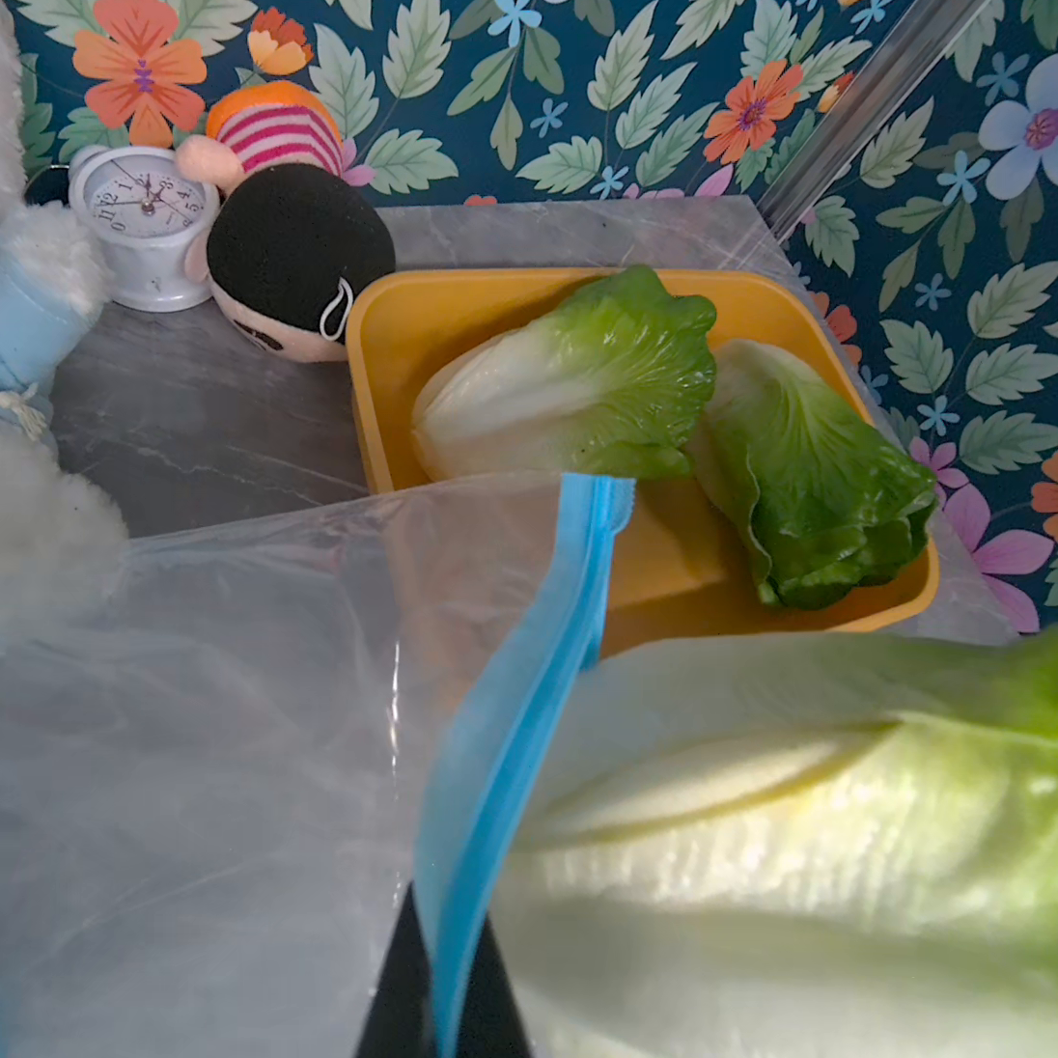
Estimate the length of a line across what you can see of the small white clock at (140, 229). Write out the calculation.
Physical size ≈ 9.0 cm
Endpoints: (133, 307), (148, 147)
Apparent size = √((148 − 133)² + (307 − 147)²) = 161 px
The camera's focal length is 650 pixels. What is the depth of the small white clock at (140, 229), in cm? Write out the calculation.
Depth = focal length × physical size / apparent size = 650 × 9.0 / 161 = 36.3 cm
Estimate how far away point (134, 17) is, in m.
0.352
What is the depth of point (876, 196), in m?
0.608
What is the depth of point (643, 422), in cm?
37.9
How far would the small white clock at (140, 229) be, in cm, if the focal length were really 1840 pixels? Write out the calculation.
Depth = focal length × physical size / apparent size = 1840 × 9.0 / 161 = 102.9 cm
